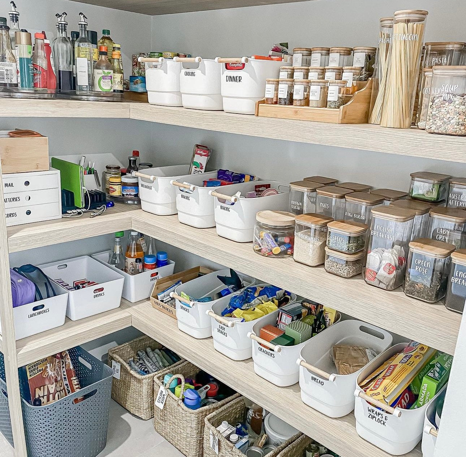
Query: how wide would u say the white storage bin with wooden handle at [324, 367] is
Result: The true width of the white storage bin with wooden handle at [324, 367] is 17 centimeters.
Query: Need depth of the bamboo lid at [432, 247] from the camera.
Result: From the viewpoint of this photo, the bamboo lid at [432, 247] is 174 centimeters away.
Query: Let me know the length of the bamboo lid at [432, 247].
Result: At full length, the bamboo lid at [432, 247] measures close to 11 centimeters.
